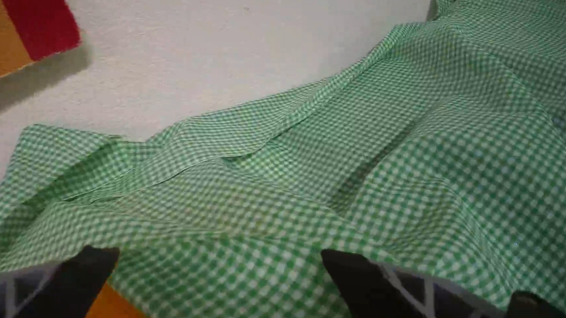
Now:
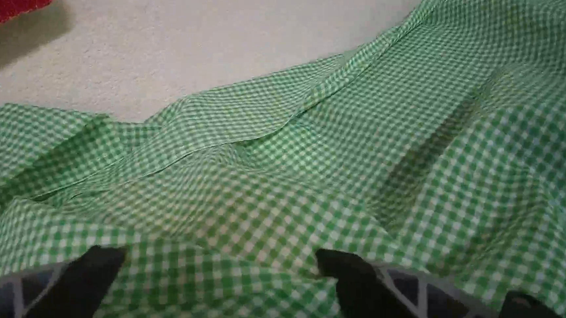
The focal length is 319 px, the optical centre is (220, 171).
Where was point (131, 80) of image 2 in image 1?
[137, 105]
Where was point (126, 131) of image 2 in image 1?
[133, 149]
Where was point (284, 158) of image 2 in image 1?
[261, 172]
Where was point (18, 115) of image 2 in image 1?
[47, 134]
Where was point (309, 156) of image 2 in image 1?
[281, 171]
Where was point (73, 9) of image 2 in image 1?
[93, 48]
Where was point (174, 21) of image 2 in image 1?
[174, 58]
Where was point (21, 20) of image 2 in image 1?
[50, 56]
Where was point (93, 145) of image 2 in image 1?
[107, 159]
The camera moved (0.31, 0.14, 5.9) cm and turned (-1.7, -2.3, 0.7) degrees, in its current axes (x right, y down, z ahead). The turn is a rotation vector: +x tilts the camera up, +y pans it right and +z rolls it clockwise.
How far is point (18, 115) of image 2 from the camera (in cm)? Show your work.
In image 1: (47, 134)
Lens distortion: too large to triangulate
Estimated depth ≈ 21.9 cm
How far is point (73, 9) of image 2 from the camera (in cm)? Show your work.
In image 1: (93, 48)
Lens distortion: too large to triangulate
Estimated depth ≈ 21.9 cm
